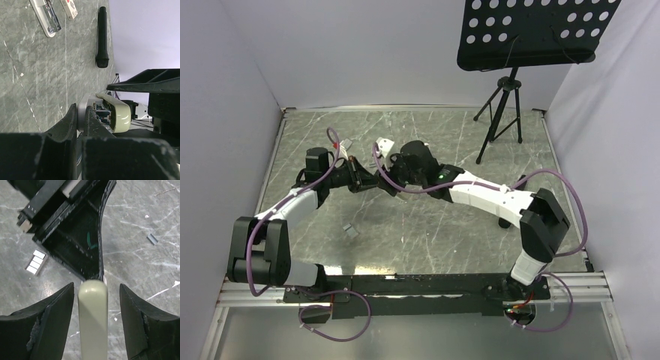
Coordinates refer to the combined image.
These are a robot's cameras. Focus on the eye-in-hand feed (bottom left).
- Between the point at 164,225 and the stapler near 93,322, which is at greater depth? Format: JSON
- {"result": "point at 164,225"}
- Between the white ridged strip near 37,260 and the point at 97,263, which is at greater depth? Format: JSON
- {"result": "white ridged strip near 37,260"}
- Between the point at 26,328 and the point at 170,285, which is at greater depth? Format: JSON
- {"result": "point at 170,285"}
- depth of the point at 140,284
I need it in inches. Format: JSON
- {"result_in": 12.8}
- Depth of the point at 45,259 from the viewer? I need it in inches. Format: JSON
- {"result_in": 13.5}
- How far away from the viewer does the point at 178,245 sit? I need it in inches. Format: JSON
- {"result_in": 13.3}
